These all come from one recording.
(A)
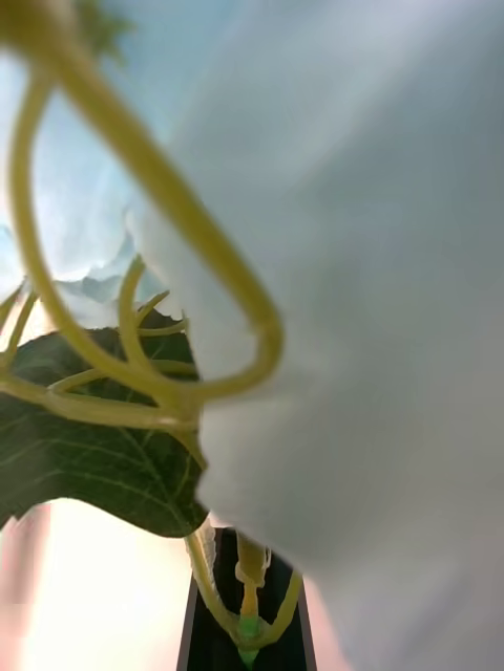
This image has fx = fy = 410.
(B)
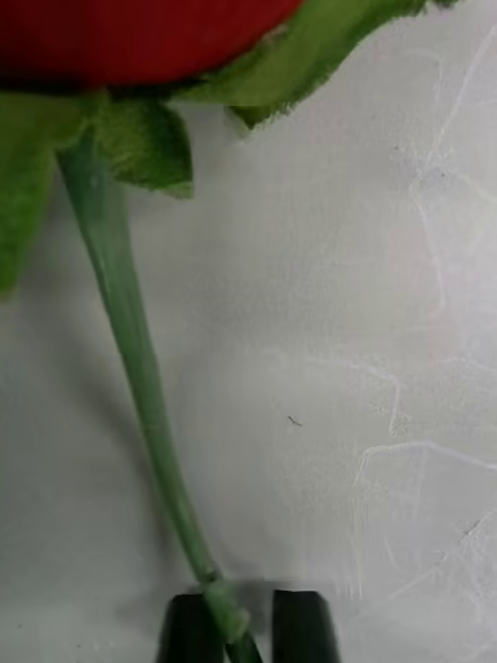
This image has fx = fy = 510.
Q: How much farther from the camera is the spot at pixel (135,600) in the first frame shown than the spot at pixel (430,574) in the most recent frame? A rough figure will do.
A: 19 centimetres
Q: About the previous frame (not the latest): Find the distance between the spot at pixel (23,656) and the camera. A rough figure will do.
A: 29 centimetres
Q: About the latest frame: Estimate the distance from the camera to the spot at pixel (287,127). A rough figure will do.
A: 9 centimetres
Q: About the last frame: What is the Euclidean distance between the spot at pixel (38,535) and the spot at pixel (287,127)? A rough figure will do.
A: 9 centimetres
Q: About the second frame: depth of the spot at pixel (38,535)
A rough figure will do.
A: 10 centimetres
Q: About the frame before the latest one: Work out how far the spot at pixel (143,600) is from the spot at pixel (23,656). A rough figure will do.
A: 9 centimetres
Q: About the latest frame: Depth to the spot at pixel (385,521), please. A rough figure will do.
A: 10 centimetres
